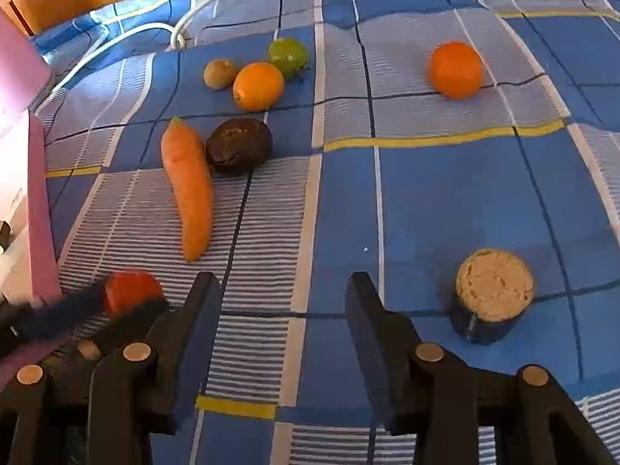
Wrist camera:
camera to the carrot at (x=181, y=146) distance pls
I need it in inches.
9
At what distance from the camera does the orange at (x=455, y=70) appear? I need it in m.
0.21
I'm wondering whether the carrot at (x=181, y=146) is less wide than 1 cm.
No.
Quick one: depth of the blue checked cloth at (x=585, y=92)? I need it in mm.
198
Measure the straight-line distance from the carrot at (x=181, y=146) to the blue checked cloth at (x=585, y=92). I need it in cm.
29
